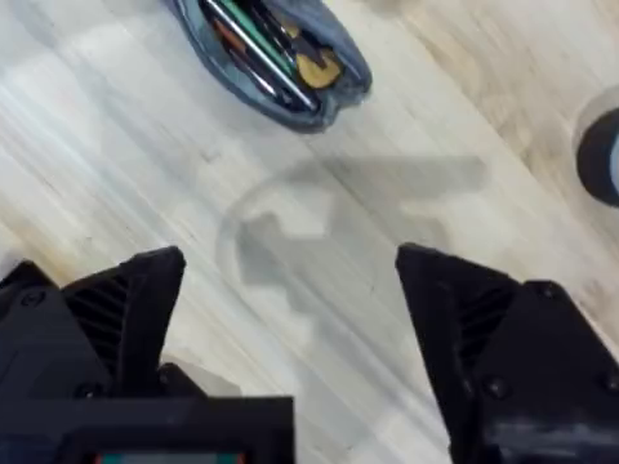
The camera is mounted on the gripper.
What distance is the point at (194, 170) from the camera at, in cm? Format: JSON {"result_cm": 43.8}
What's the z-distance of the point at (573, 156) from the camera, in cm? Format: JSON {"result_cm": 44.0}
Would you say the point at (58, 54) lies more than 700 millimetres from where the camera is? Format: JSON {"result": false}
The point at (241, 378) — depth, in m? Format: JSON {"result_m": 0.476}
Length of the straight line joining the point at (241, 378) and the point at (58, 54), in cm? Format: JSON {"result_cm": 35.4}
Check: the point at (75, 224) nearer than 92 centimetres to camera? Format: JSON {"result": true}
